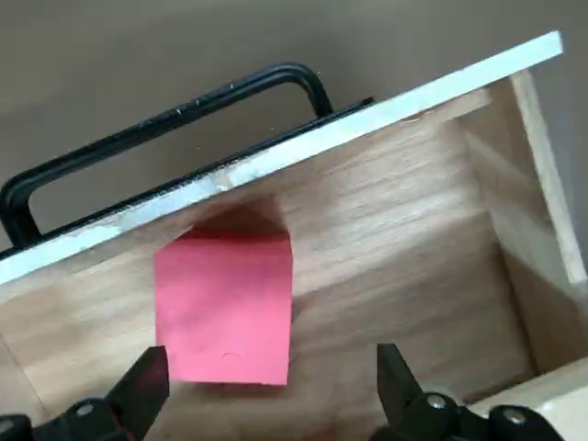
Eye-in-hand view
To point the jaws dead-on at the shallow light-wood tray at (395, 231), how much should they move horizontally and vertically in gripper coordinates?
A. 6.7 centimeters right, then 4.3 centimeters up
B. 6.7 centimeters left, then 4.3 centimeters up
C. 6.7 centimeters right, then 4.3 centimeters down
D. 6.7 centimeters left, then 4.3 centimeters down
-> A
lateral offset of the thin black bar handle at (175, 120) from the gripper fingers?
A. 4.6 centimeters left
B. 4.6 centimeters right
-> A
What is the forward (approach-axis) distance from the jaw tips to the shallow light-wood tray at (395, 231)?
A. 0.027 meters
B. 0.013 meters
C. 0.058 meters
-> C
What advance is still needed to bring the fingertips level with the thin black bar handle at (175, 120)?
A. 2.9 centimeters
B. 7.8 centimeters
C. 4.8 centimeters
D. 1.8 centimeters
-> D
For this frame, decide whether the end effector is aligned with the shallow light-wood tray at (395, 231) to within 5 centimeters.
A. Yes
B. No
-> B
